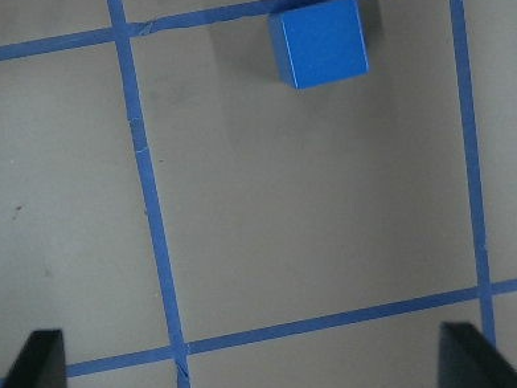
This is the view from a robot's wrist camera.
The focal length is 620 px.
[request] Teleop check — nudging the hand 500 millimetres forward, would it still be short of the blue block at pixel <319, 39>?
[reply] No.
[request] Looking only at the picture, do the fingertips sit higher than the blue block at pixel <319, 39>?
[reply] No.
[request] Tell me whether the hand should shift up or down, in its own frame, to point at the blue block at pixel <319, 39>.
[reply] Up.
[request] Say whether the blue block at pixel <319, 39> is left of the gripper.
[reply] No.
